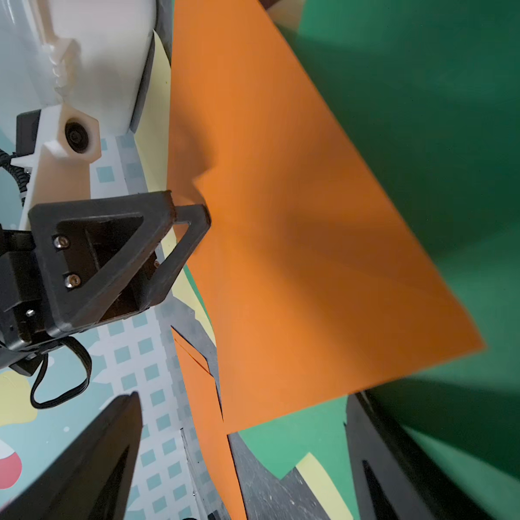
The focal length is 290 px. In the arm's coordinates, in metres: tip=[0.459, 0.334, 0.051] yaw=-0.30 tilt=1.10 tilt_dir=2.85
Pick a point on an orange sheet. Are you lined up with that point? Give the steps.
Orange sheet: at (336, 311)
Where the gripper would land if lowered vertically: (326, 374)
Offset right in the picture ≈ 0.000 m
Offset up in the picture ≈ 0.028 m
Picture right, in the arm's axes = (cos(yaw), sin(yaw)) = (cos(-0.30), sin(-0.30)) = (0.955, -0.296)
Picture up, in the arm's axes = (-sin(yaw), cos(yaw)) = (0.296, 0.955)
Move = offset right × picture right + offset up × picture up = 0.000 × (0.955, -0.296) + 0.028 × (0.296, 0.955) = (0.008, 0.027) m
Target = tip + move = (0.459, 0.334) + (0.008, 0.027) = (0.467, 0.361) m
Length of the move = √(0.008² + 0.027²) = 0.028 m
Lined up (within 0.02 m)? 0.028 ≥ 0.02, so no
